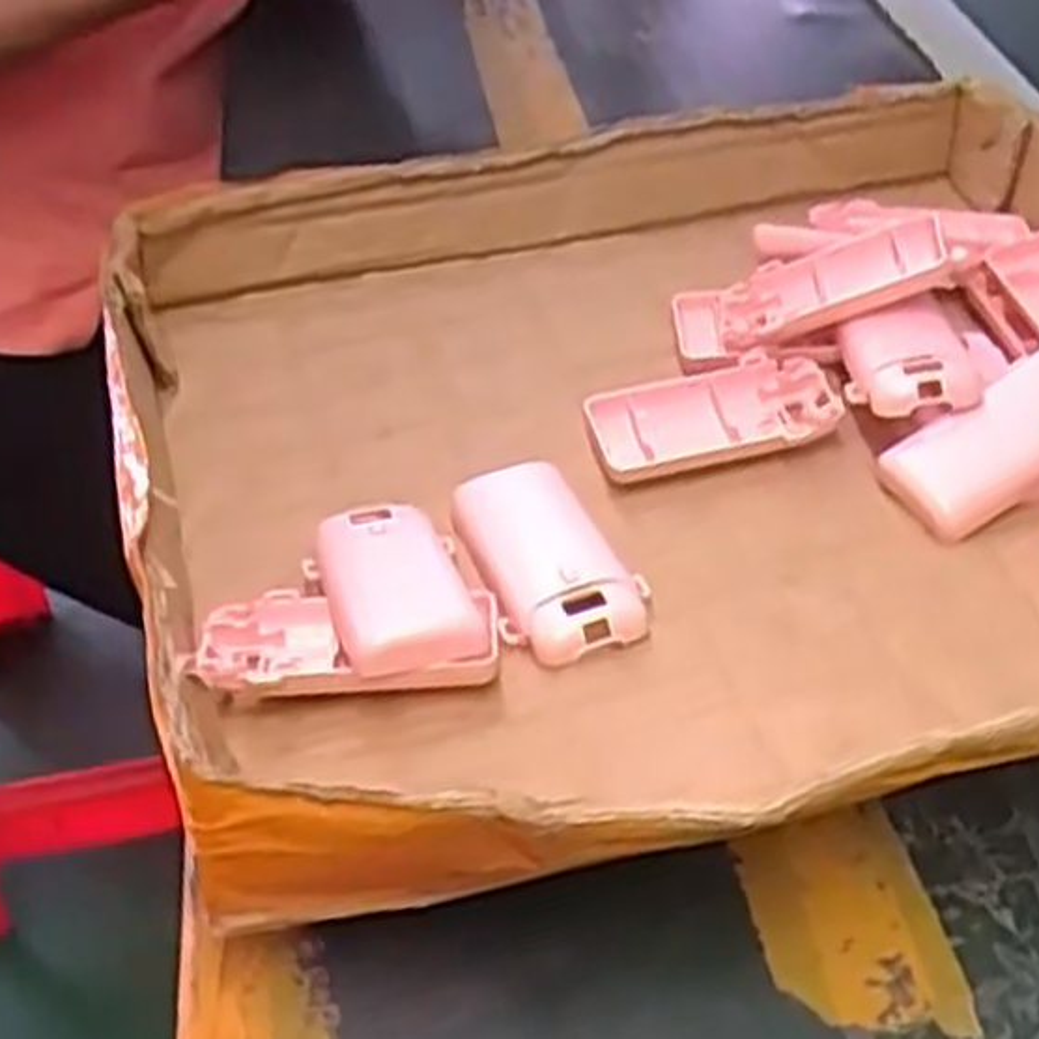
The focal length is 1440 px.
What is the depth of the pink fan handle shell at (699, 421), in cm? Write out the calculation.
Endpoints: (594, 449), (838, 392)
True span ~ 9.8 cm
Span in the image = sqrt((838 - 594)**2 + (449 - 392)**2) = 251 px
Depth = focal length * true span / span in the image = 1440 * 9.8 / 251 = 56.2 cm
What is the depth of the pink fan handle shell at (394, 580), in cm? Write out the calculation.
Endpoints: (371, 506), (423, 669)
True span ~ 5.7 cm
Span in the image = sqrt((423 - 371)**2 + (669 - 506)**2) = 171 px
Depth = focal length * true span / span in the image = 1440 * 5.7 / 171 = 48.0 cm
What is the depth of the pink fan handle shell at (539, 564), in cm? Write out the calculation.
Endpoints: (503, 468), (594, 650)
True span ~ 7.1 cm
Span in the image = sqrt((594 - 503)**2 + (650 - 468)**2) = 203 px
Depth = focal length * true span / span in the image = 1440 * 7.1 / 203 = 50.4 cm
